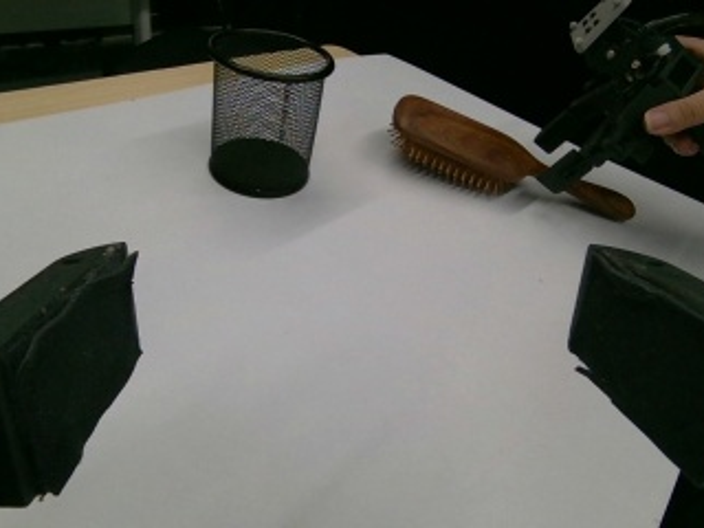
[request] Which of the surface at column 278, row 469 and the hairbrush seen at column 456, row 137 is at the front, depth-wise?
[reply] The surface at column 278, row 469, it seems.
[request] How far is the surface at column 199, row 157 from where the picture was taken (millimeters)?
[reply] Roughly 393 mm from the viewpoint.
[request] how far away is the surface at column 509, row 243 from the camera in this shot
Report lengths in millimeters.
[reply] 398 mm.
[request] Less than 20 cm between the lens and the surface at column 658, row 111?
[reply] no
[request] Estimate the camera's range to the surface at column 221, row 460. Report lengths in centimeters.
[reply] 21.5 cm from the camera.
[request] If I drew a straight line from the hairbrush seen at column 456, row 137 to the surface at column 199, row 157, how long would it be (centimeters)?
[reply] That's roughly 22.3 cm.
